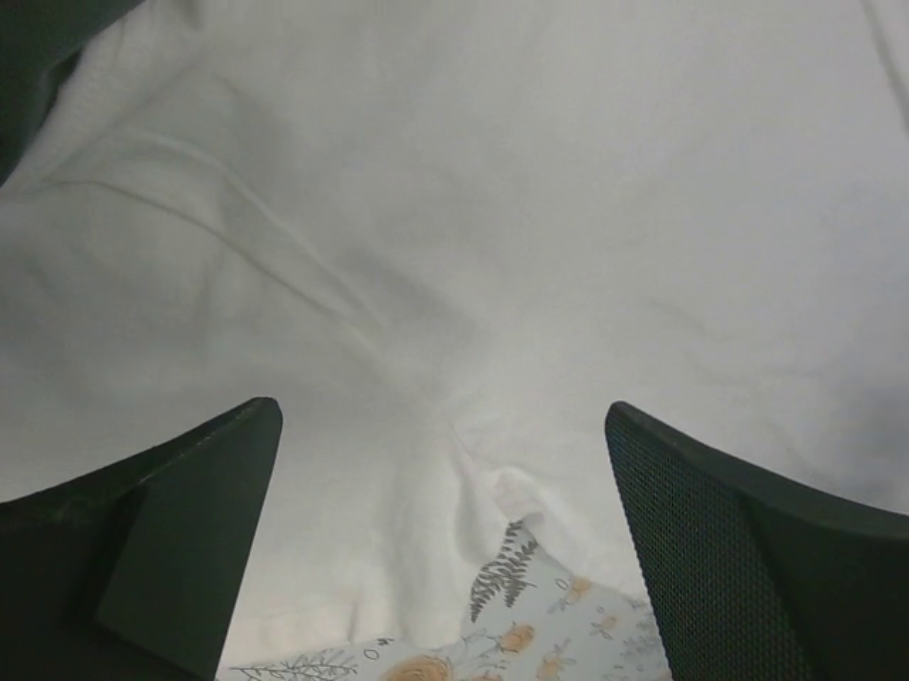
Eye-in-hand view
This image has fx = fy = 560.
[request] how much do we shift the wrist sideways to center the fingers on the cloth @ (449, 227)
I need it in mm. No need to be exact.
[reply] Right: 3mm.
[request] distance camera the cloth @ (449, 227)
I need it in mm. No need to be exact.
[reply] About 187mm.
